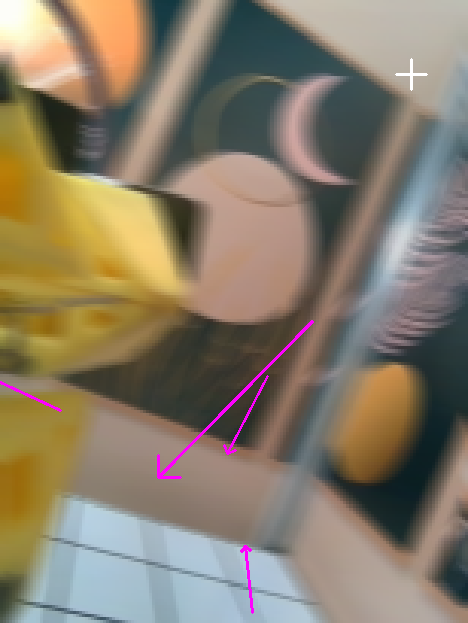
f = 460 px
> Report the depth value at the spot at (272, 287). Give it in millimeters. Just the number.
702
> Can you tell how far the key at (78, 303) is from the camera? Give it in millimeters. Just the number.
105
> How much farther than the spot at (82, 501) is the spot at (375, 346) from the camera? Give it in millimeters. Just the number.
158
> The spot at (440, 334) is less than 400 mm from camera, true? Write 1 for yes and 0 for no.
0
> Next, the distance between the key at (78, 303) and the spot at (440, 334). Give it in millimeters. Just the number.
577
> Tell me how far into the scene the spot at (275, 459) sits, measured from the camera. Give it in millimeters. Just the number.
717
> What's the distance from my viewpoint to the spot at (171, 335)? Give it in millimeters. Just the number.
667
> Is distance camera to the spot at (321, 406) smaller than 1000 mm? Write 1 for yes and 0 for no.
1
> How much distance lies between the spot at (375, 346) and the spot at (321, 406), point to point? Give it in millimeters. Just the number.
126
